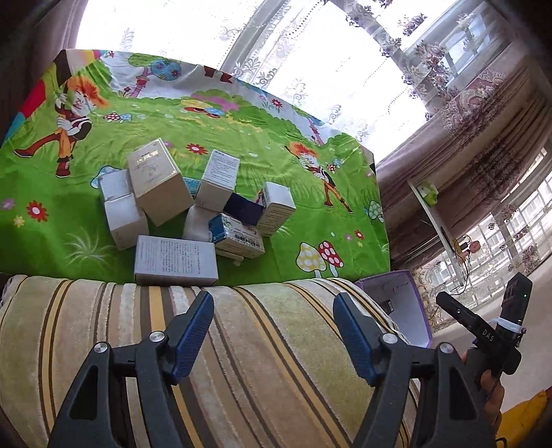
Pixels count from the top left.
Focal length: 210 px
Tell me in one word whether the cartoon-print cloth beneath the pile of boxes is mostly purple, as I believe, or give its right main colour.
Green
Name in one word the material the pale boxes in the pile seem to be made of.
Cardboard
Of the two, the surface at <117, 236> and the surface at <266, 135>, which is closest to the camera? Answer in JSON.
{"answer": "surface at <117, 236>"}
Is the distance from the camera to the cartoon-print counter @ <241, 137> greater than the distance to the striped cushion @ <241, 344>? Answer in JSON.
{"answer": true}
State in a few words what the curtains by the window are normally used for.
Blocking light and giving privacy
